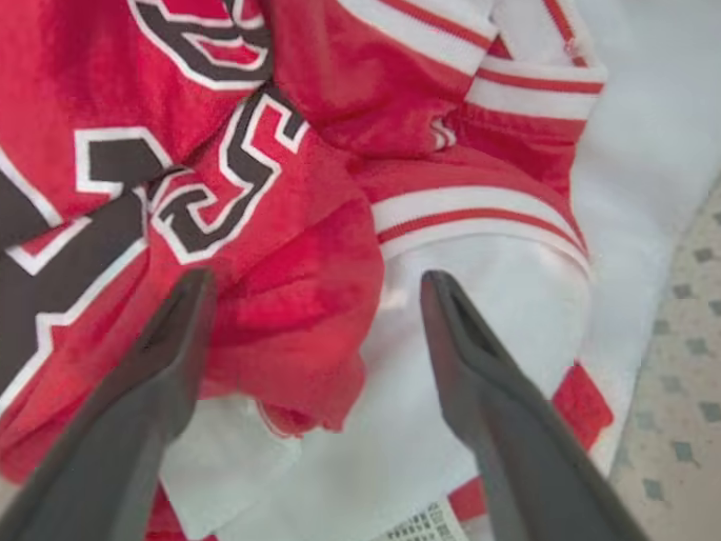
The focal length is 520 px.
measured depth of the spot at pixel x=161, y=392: 0.077 meters.
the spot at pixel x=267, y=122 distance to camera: 0.137 meters.
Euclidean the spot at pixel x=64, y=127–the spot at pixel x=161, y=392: 0.077 meters.
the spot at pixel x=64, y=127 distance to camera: 0.116 meters.
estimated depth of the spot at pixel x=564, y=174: 0.158 meters.
